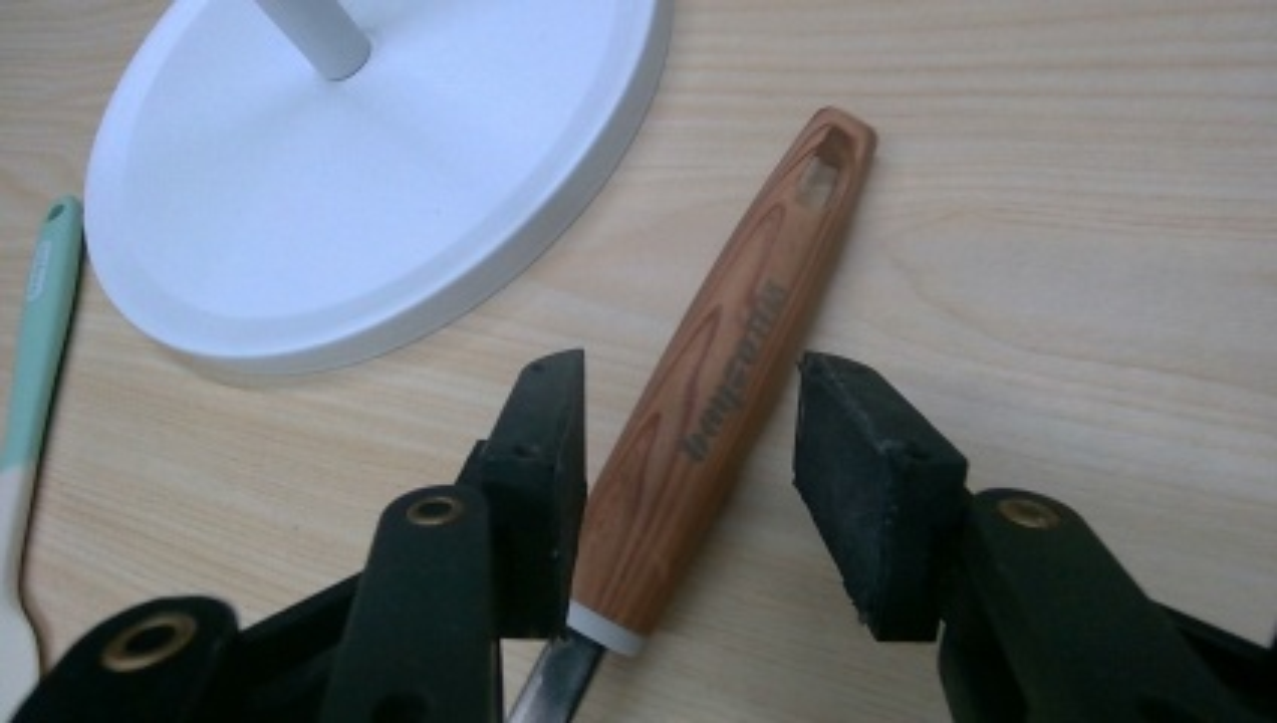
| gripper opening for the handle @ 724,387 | 2.4 cm |
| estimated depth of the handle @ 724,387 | 12.5 cm |
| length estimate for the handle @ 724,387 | 12.0 cm |
